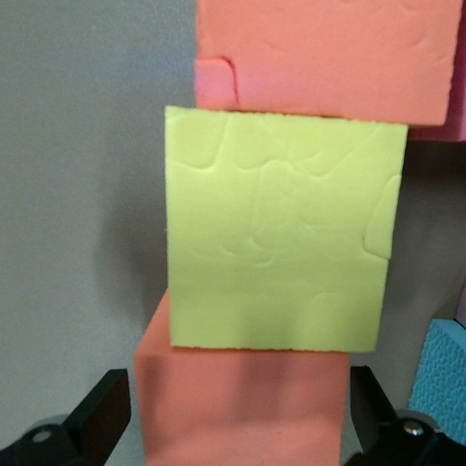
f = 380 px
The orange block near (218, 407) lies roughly 6 cm from the fingertips.
